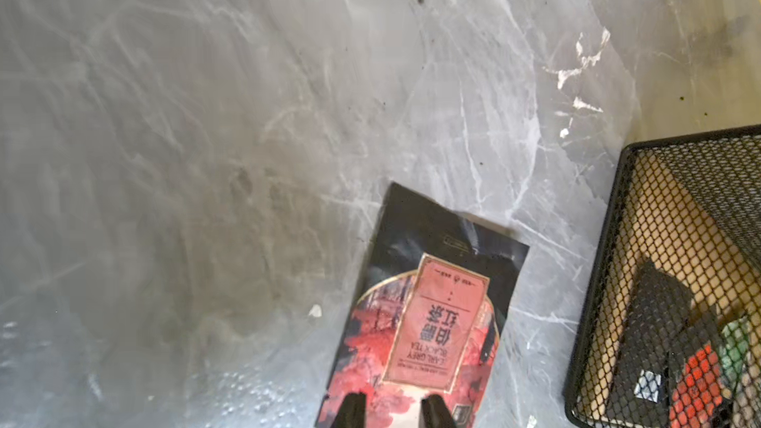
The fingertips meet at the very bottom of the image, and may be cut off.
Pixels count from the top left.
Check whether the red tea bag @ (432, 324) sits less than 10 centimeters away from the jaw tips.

Yes.

